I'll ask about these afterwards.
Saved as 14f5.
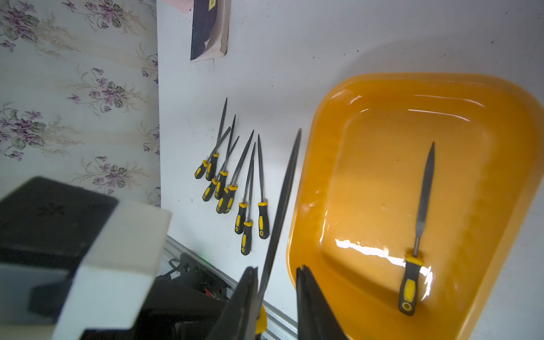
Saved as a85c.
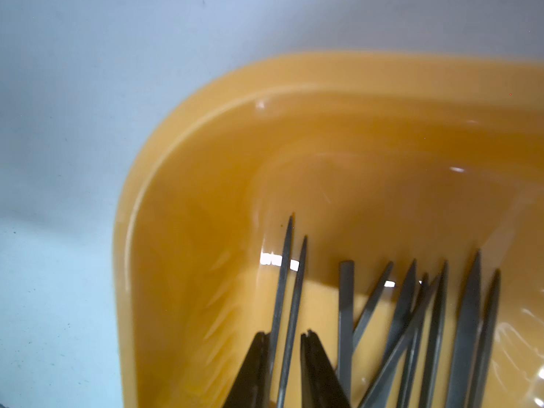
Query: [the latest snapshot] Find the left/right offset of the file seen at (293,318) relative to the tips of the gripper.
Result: It comes to 6 mm right.
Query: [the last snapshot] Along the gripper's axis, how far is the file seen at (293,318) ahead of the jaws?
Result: That'd be 25 mm.
